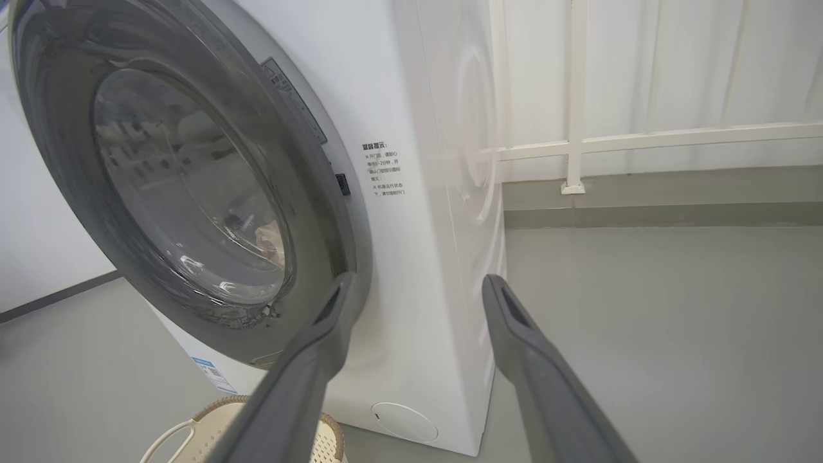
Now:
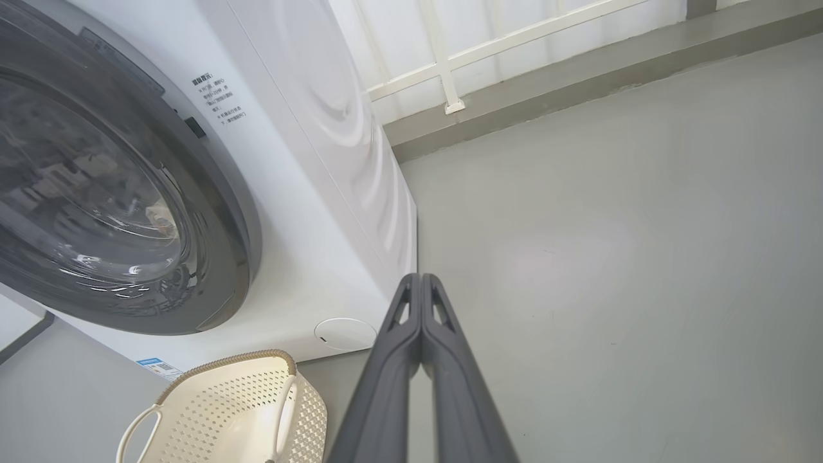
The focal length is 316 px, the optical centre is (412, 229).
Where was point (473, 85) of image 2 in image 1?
[596, 170]
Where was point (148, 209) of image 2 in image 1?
[259, 229]
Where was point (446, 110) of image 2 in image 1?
[563, 190]
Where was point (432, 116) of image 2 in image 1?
[544, 191]
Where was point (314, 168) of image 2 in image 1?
[448, 258]
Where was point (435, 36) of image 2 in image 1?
[573, 115]
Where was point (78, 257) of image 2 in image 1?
[182, 257]
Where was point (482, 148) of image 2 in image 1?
[592, 242]
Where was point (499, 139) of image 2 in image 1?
[614, 238]
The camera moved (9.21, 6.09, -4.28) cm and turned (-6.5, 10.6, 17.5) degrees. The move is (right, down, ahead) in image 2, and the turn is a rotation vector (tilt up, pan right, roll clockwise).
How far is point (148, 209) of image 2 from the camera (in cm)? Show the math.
Match in image 1: (259, 229)
Lens distortion: small
With the camera's turn undone = (259, 229) rotated by (6.5, -10.6, -17.5) degrees = (183, 252)
Parallax in y = 252 - 209 = 43 px
Pixels from centre = 252 - 229 = 23 px
Depth = (focal length * move down - pixels from centre * move ahead) / parallax = (316 * 6.09 - 23 * (-4.28)) / 43 = (1924.44 - (-98.44)) / 43 = 2022.88 / 43 = 47.0 cm
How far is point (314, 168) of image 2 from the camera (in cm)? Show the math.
Match in image 1: (448, 258)
Lens distortion: small
With the camera's turn undone = (448, 258) rotated by (6.5, -10.6, -17.5) degrees = (392, 219)
Parallax in x = 392 - 314 = 78 px
Pixels from centre = 392 - 412 = -20 px
Depth = (focal length * move right - pixels from centre * move ahead) / parallax = (316 * 9.21 - (-20) * (-4.28)) / 78 = (2910.36 - 85.6) / 78 = 2824.76 / 78 = 36.2 cm
